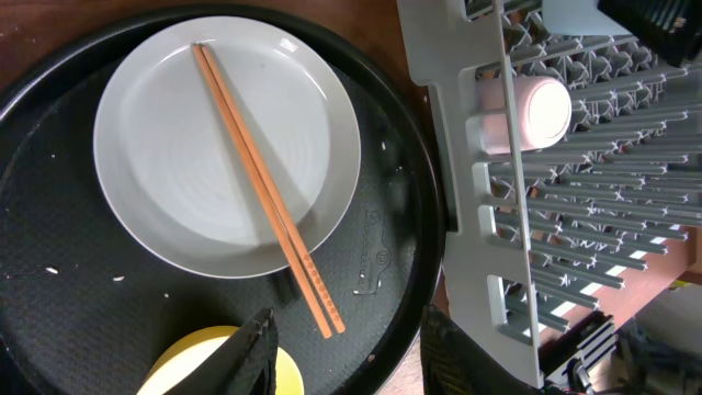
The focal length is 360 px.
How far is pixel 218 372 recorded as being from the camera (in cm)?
6.1

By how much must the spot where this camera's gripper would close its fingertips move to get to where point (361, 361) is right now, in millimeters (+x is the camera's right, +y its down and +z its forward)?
(10, 127, 254)

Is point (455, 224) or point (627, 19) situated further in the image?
point (455, 224)

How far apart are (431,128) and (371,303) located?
0.592 ft

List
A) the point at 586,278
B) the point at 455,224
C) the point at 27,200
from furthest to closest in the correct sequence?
the point at 586,278 > the point at 455,224 > the point at 27,200

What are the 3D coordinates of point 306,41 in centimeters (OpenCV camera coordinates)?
(-3.6, -12.5, 28.1)

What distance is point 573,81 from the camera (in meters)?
0.444

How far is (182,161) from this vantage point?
25.5 centimetres

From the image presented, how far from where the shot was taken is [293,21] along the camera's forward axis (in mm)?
267

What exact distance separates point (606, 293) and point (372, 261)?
0.451 metres

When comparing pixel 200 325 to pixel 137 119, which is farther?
pixel 200 325

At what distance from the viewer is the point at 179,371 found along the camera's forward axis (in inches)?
9.03

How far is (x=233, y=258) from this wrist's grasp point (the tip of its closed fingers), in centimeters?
19.9

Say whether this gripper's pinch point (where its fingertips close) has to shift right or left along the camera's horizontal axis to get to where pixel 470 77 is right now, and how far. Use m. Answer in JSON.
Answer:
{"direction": "right", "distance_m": 0.099}

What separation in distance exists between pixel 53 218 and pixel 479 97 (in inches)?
12.64

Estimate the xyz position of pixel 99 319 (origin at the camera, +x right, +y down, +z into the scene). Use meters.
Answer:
(-0.174, 0.084, 0.243)

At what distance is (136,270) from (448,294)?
305mm

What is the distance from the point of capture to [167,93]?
9.64 inches

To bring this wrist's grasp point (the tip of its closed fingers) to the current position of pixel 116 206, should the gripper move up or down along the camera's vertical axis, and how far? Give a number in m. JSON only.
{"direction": "up", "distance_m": 0.028}

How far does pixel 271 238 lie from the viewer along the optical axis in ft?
0.953

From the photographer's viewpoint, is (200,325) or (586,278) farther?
(586,278)

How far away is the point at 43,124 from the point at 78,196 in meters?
0.048

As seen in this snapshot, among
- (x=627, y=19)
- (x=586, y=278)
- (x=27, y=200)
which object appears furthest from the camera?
(x=586, y=278)

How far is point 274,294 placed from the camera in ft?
0.987

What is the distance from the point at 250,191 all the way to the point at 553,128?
25.1 centimetres

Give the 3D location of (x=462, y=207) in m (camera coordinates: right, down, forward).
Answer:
(0.106, 0.009, 0.342)

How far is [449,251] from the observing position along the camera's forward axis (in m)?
0.375
